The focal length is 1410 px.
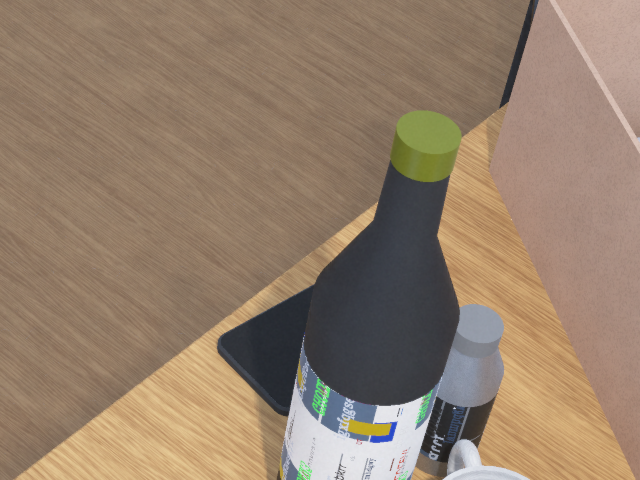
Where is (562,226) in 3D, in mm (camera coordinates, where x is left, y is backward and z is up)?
(-167, -967, 9)

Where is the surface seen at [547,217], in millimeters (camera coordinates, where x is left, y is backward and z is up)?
(-160, -990, 16)

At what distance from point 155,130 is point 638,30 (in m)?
1.574

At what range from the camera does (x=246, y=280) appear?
89.33 inches

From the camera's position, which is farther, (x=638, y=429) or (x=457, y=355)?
(x=638, y=429)

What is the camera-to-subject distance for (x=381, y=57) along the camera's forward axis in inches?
107.81

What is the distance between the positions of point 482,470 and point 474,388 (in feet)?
0.169

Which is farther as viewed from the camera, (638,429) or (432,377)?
(638,429)

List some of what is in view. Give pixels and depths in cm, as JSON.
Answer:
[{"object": "bottle", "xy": [379, 325], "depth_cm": 68.3}]

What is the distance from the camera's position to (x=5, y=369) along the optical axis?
6.811 ft

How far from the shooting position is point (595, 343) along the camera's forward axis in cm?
93.3

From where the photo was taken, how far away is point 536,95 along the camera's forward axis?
3.253ft

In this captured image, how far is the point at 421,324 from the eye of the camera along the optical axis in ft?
2.250

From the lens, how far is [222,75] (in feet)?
8.637

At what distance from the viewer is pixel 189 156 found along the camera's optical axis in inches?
96.88

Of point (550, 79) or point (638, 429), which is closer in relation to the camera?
point (638, 429)

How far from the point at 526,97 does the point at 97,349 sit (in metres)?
1.248

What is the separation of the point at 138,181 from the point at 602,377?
5.133ft
